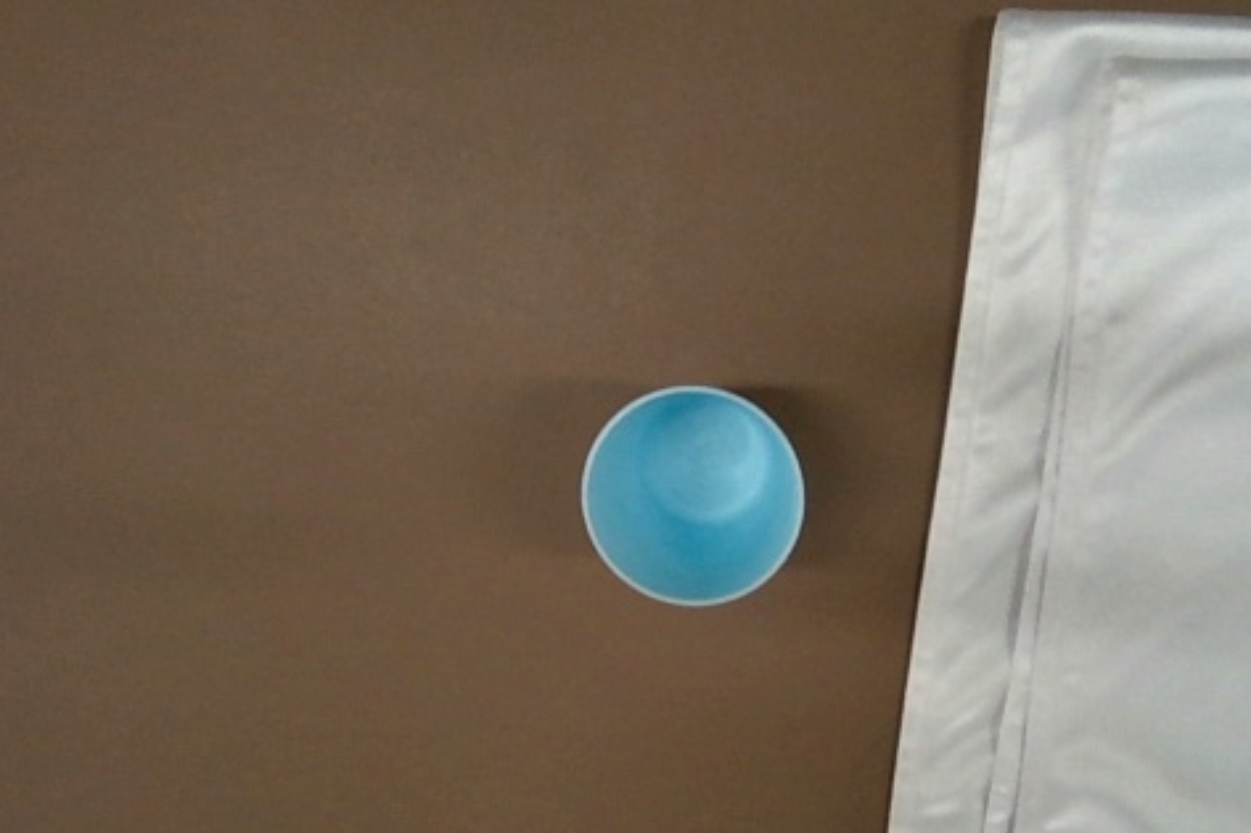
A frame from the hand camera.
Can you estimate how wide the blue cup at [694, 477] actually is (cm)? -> 8.5
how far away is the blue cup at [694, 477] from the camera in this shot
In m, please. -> 0.431
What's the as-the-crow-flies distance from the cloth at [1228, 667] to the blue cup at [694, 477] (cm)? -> 24.1
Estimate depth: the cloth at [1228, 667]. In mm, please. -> 434
